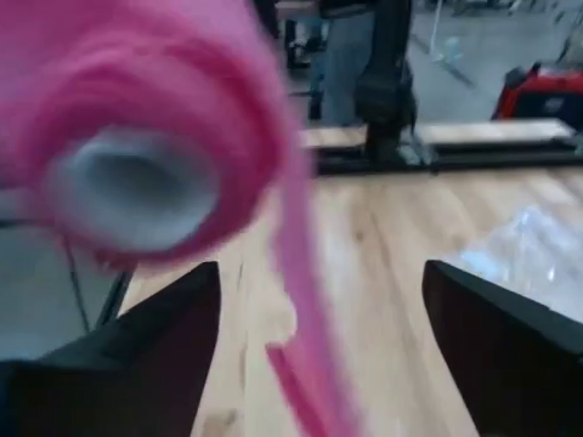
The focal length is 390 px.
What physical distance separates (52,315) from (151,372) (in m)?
1.613

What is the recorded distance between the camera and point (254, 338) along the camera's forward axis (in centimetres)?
39.9

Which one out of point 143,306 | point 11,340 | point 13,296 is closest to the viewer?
point 143,306

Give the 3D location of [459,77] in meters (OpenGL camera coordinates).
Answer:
(1.409, 1.187, -3.292)

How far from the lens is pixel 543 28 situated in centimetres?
438.5

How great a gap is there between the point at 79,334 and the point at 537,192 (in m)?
1.395

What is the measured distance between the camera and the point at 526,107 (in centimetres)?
238.7

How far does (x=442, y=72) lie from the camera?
342.4 centimetres

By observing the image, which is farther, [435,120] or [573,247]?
[435,120]

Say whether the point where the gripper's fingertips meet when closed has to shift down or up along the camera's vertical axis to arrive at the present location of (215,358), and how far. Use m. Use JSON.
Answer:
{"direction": "down", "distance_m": 0.118}

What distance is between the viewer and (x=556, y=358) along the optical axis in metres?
0.062

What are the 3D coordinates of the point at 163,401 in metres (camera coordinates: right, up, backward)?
(-0.023, -0.032, -0.069)

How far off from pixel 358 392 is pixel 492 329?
0.305 meters

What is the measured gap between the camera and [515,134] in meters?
0.736

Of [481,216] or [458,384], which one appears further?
[481,216]

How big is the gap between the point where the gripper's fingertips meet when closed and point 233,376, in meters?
0.293

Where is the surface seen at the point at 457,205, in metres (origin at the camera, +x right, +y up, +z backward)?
(0.242, 0.019, -0.577)

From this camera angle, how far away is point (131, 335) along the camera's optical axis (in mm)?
65

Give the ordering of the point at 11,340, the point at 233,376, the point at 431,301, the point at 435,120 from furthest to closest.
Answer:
the point at 435,120
the point at 11,340
the point at 233,376
the point at 431,301

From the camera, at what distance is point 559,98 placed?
7.645 ft

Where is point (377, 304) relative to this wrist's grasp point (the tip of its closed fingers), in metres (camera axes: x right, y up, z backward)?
(0.085, -0.076, -0.324)

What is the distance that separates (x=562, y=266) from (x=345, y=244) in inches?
10.24

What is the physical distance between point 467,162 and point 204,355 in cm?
65.5

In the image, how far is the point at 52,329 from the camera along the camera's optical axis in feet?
4.444

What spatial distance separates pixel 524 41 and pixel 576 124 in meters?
2.101

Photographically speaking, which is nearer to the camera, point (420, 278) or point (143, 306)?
point (143, 306)

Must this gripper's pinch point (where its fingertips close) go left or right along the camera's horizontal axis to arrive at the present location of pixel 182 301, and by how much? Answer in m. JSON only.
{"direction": "left", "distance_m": 0.031}
